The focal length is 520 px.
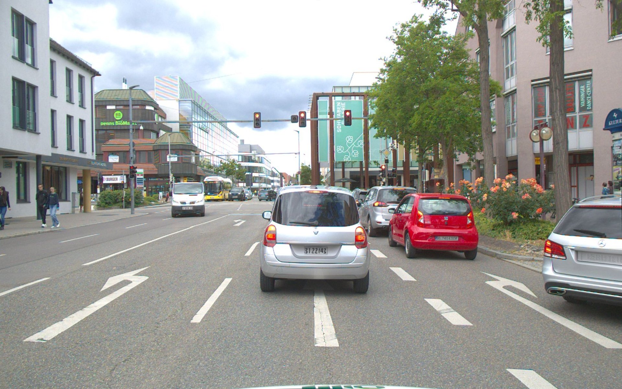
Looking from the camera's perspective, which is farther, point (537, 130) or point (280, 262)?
point (537, 130)

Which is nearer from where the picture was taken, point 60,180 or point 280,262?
point 280,262

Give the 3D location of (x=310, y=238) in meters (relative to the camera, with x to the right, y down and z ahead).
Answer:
(-0.09, 0.64, 7.49)

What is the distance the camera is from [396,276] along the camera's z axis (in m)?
9.34

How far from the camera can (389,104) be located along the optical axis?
25.3m

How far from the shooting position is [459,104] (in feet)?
80.5

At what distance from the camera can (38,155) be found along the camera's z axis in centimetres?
2739

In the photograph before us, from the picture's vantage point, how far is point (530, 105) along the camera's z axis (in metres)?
30.3

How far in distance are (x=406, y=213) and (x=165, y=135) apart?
6591cm

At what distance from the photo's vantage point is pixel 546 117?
29690 mm

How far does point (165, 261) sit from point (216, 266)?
136 cm

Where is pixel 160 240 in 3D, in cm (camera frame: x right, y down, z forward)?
(-456, 137, 1530)

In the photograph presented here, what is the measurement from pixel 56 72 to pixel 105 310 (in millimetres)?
33314

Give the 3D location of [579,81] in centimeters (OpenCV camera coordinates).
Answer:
(1430, -568, 2841)

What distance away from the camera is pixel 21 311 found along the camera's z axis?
6.49 meters

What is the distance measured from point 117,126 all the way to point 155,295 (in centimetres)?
7652

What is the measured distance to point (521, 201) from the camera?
1536 cm

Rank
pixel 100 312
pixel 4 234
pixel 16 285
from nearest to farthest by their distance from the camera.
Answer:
pixel 100 312, pixel 16 285, pixel 4 234

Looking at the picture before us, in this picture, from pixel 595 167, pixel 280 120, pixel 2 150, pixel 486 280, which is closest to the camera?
pixel 486 280

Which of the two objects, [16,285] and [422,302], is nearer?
[422,302]

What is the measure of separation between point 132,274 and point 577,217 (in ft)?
23.3

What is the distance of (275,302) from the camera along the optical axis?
293 inches

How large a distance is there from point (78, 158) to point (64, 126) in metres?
2.91
